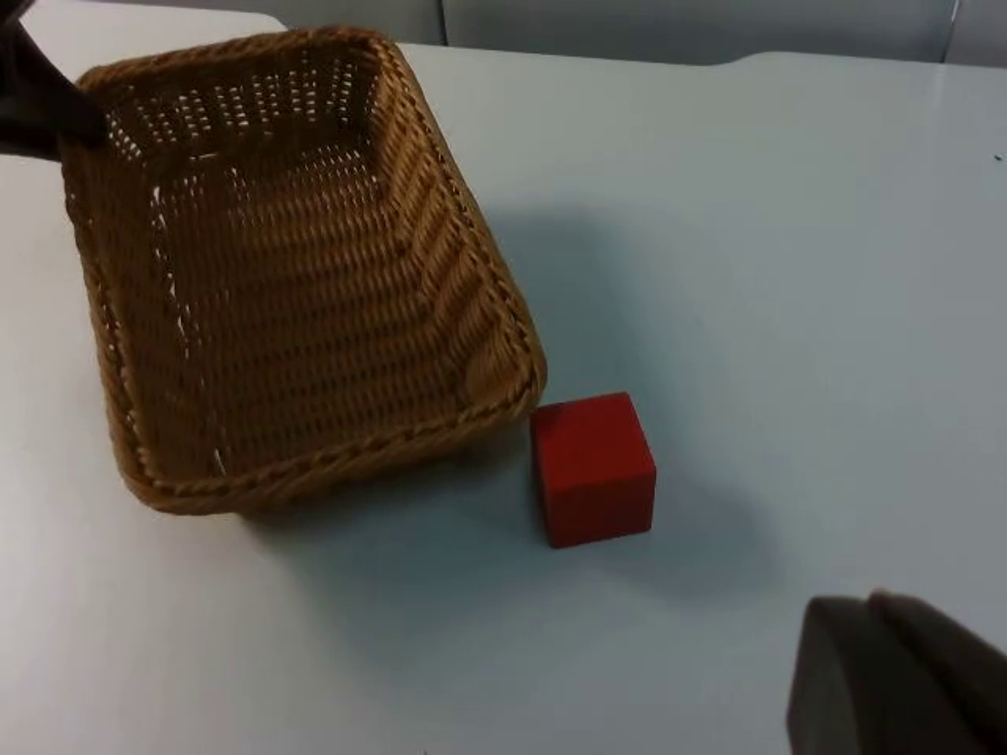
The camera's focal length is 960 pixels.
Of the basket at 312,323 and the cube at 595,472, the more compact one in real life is the cube.
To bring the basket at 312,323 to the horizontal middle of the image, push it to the right.
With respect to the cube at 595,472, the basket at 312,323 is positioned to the left in the frame.
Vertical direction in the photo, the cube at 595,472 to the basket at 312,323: up.
